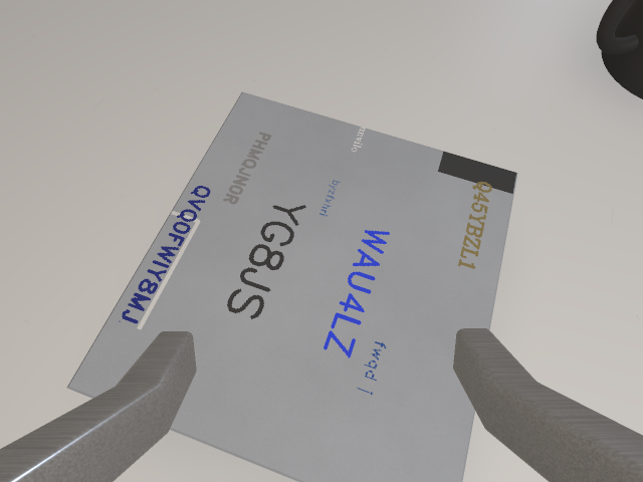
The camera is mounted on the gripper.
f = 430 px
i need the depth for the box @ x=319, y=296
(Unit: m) I'd estimate 0.172 meters.
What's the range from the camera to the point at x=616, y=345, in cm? Somewhere near 22.2 centimeters.
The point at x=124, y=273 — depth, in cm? Looks like 23.0 centimeters.
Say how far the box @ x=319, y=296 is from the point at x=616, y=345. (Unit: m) roughly 0.163 meters
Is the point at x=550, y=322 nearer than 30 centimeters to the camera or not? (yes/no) Yes
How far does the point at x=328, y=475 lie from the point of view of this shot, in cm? 14.4 centimeters or so.
